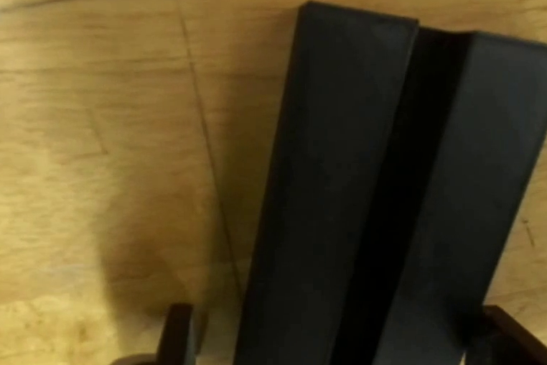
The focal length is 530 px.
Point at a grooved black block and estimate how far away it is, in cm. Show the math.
Location: (419, 104)
Edge pixels: (262, 212), (498, 257)
Span in pixels = sqrt((498 - 262)^2 + (257 - 212)^2) = 240 px
Real span ≈ 6.1 cm
Depth = focal length * real span / span in pixels = 530 * 6.1 / 240 = 13.5 cm
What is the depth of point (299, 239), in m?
0.132
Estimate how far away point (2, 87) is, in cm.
13.5
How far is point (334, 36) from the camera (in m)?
0.115
